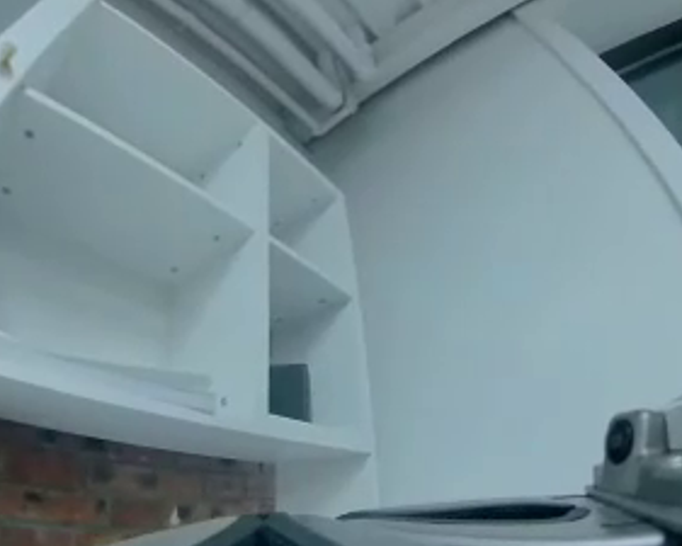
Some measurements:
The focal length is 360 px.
**Question:** Give the depth of the surface at (122, 294) relative to the camera.
**Answer:** About 56.8 centimeters.

**Question:** Between the surface at (32, 333) and the surface at (122, 294), how far is it?
**Answer:** About 17.9 centimeters.

**Question:** Depth comparison between the surface at (331, 161) and the surface at (32, 333): which is farther?
**Answer:** The surface at (331, 161).

**Question:** From where this photo was taken, how far away is the surface at (69, 151)?
**Answer:** About 38.6 centimeters.

**Question:** Does the gap between the lens and the surface at (265, 139) exceed 40 centimeters? Answer yes or no.
**Answer:** Yes.

**Question:** For this image, is the surface at (139, 1) less than 40 centimeters away from the camera? Answer yes or no.
**Answer:** No.

